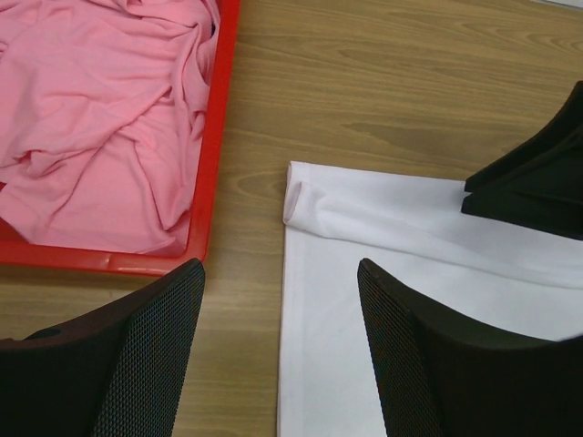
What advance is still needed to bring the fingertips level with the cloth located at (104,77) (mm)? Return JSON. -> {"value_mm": 231}
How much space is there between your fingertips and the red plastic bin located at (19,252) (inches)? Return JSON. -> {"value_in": 6.9}
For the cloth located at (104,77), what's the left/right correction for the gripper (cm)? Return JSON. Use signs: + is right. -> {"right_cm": -16.9}
